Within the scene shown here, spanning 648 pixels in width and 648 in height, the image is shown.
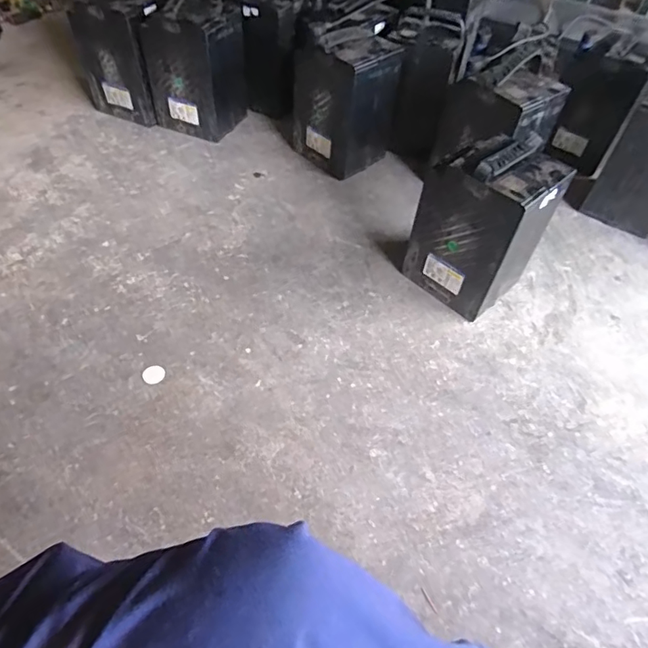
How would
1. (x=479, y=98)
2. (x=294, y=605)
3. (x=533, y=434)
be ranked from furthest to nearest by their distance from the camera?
(x=479, y=98), (x=533, y=434), (x=294, y=605)

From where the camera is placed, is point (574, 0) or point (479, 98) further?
point (574, 0)

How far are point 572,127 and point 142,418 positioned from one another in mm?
1147

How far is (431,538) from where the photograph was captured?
65.4cm

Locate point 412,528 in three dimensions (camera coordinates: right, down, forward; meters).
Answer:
(0.119, 0.277, 0.660)

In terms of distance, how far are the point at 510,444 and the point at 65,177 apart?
3.499ft

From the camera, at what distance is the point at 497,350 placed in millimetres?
862

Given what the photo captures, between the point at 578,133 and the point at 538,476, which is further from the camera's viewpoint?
the point at 578,133

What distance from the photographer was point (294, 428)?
29.33 inches

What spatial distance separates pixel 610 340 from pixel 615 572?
41.5 cm

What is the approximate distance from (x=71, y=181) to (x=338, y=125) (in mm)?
608

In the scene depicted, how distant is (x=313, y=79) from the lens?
1.04 meters

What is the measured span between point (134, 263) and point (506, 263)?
2.230 feet

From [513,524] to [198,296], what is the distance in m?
0.63

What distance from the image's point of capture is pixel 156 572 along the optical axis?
31.4 centimetres

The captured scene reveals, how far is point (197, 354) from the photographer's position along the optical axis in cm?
81.6

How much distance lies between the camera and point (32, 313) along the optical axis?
84.6 cm

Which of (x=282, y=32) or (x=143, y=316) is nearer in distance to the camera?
(x=143, y=316)

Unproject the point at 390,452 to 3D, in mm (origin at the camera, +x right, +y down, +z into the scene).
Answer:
(100, 192, 730)

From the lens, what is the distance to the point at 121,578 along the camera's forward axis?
0.32 meters

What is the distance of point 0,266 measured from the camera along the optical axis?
913mm

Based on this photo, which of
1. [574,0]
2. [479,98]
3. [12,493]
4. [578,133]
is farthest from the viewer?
[574,0]

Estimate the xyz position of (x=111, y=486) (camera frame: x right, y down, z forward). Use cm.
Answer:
(-29.1, 22.3, 66.9)
